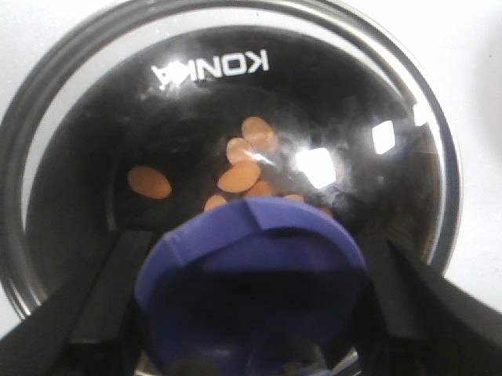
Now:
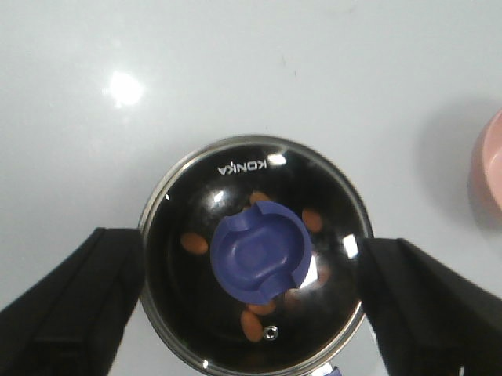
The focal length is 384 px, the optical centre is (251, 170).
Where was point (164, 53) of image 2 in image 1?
out of view
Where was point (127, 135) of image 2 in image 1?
[17, 12]
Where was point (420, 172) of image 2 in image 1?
[480, 99]
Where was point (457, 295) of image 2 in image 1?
on the gripper
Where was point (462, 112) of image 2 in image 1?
out of view
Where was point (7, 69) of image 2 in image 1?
out of view
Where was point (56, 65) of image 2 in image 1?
out of view
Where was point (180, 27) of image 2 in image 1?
out of view
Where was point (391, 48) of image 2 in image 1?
out of view
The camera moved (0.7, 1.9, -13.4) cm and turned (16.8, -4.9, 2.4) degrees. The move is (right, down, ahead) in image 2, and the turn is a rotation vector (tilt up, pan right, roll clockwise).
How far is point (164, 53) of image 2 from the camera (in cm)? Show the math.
Match in image 1: out of view, so can't triangulate
Depth by eye ≈ 39.9 cm
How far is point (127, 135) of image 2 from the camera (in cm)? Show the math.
Match in image 1: (17, 12)
Lens distortion: small
With the camera's turn undone = (17, 12) rotated by (-16.8, 4.9, -2.4) degrees = (70, 145)
Parallax in x = 70 - 127 = -57 px
Pixels from centre = 70 - 251 = -181 px
Depth = (focal length × move right - pixels from centre × move ahead) / parallax = (384 × 0.7 - (-181) × (-13.4)) / (-57) = (268.8 - 2425.4) / (-57) = -2156.6 / (-57) = 37.8 cm
